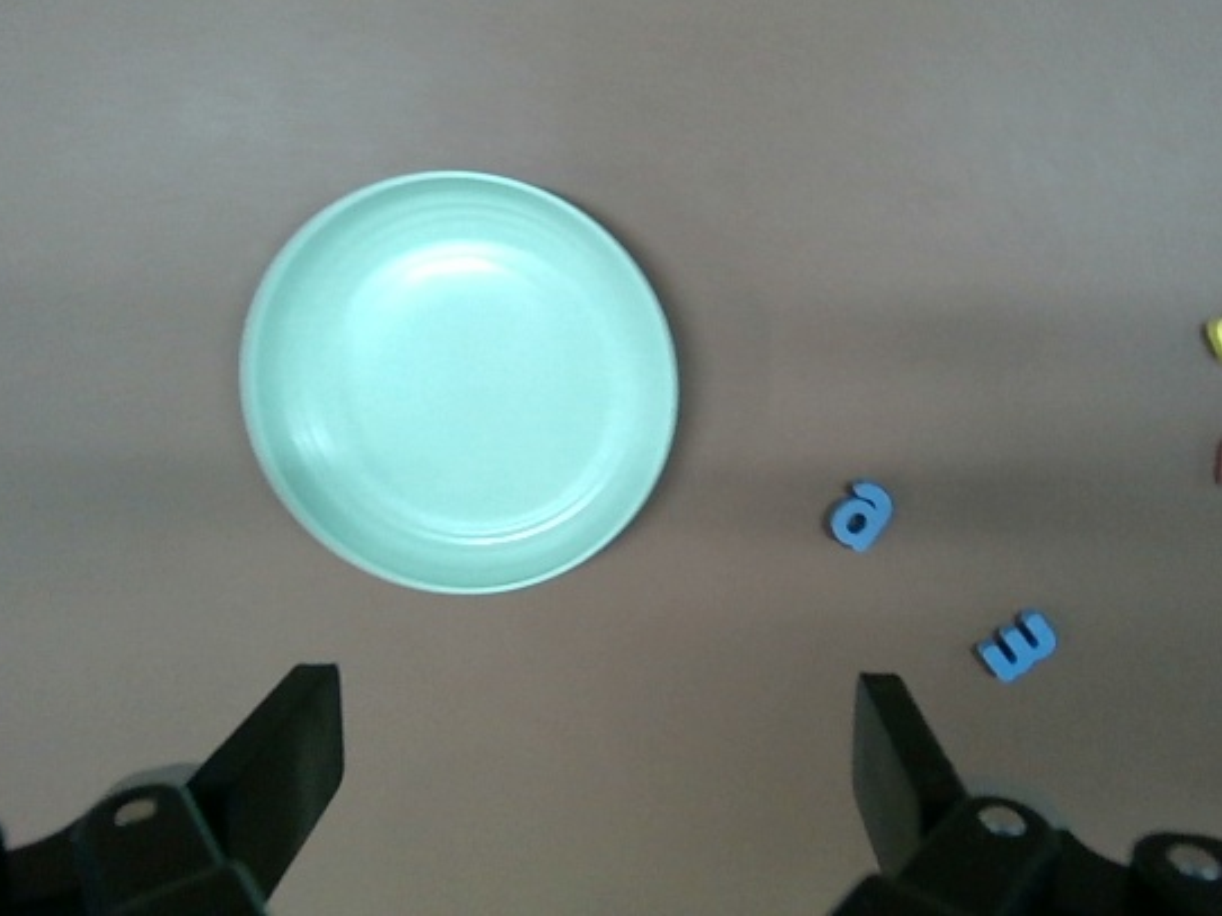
[request] I need the width of the green plate. In centimeters, please. No need to be exact. Just the number.
[reply] 20
[request] Looking at this photo, what's the depth of the green plate (centimeters)? No need to be exact. Just the number.
[reply] 42
